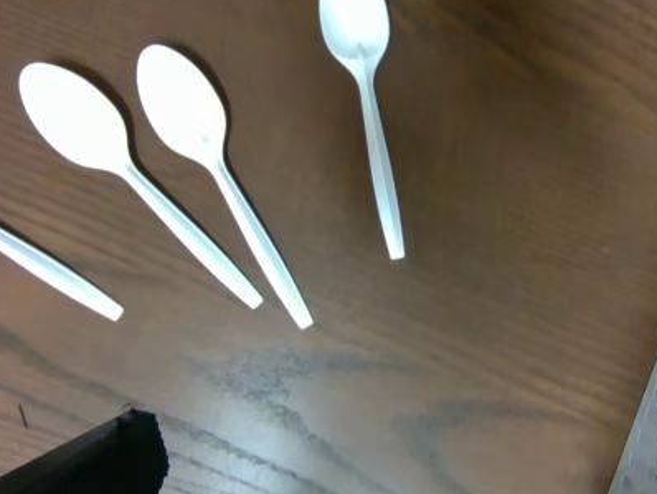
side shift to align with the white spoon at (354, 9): left: 3 cm
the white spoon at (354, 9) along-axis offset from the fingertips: 25 cm
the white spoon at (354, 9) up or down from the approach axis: up
